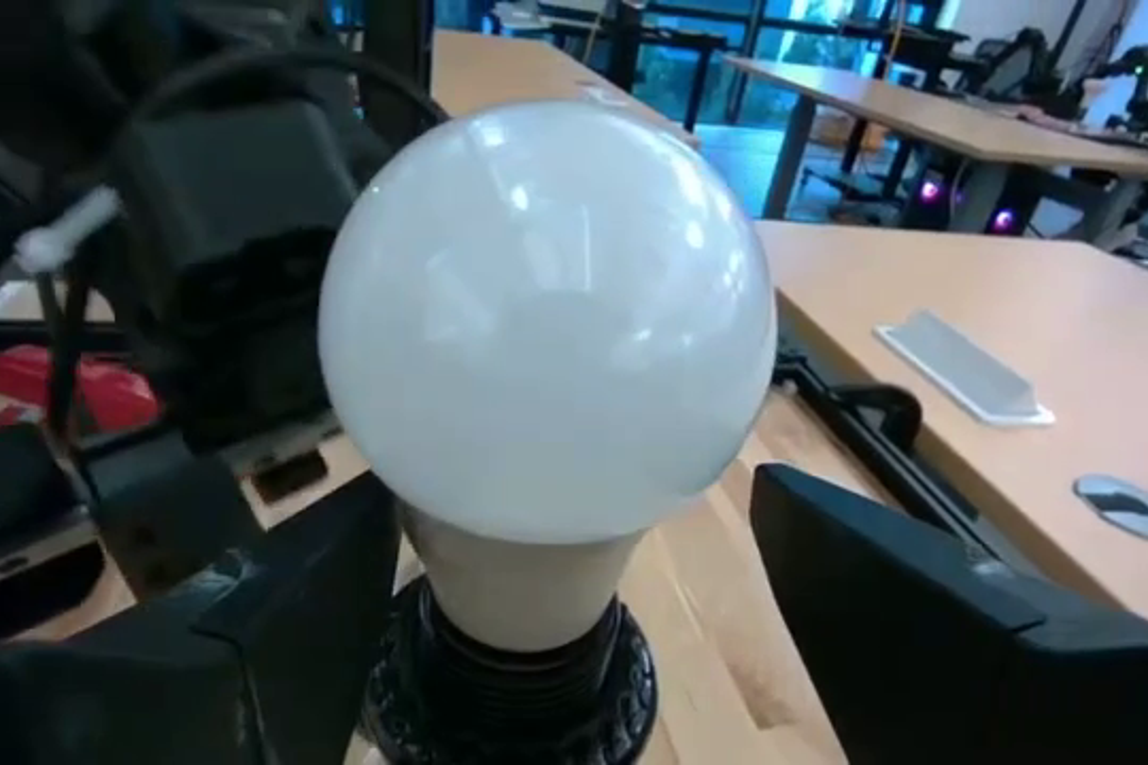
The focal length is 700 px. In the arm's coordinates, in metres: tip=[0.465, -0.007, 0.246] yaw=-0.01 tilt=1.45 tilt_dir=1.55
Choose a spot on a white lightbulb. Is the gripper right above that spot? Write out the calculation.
White lightbulb: pixel (551, 319)
Spot straight below the gripper: (605, 493)
Gap right in the image ≈ -0.013 m
Gap up in the image ≈ -0.020 m (measured parallel to the ground, though from here the point appears above the landing spot)
Image right, in the arm's axes = (cos(yaw), sin(yaw)) = (cos(-0.01), sin(-0.01)) = (1.000, -0.010)
Image up, in the arm's axes = (-sin(yaw), cos(yaw)) = (0.010, 1.000)
Move = gap right · image right + gap up · image up = -0.013 · (1.000, -0.010) + (-0.020) · (0.010, 1.000) = (-0.013, -0.020) m
Goal = tip + move = (0.465, -0.007) + (-0.013, -0.020) = (0.452, -0.027) m
Length of the move = √((-0.013)² + (-0.020)²) = 0.024 m
Lined up (within 0.02 m)? 0.024 ≥ 0.02, so no
